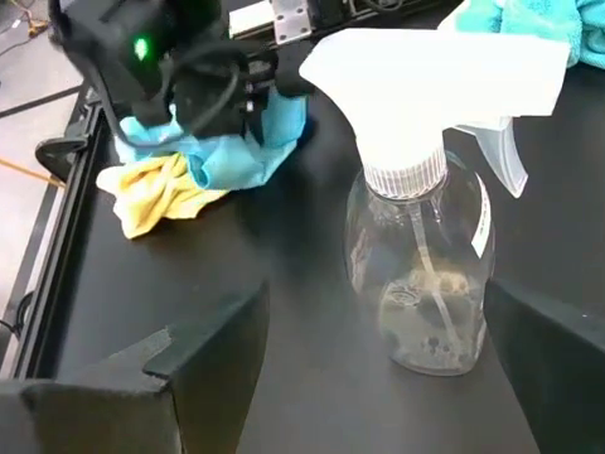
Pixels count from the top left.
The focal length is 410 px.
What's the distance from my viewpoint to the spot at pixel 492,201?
35.6 centimeters.
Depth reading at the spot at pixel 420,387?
29.5 centimeters.
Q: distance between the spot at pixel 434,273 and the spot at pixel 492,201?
21.6 centimeters.
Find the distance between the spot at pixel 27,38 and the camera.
317.2 centimeters.
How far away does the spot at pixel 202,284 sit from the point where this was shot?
41.7 centimeters.
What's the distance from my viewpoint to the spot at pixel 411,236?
16.7 centimeters.
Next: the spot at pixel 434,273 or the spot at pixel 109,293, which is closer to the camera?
The spot at pixel 434,273.
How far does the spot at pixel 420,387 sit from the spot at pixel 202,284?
23.1 centimeters.
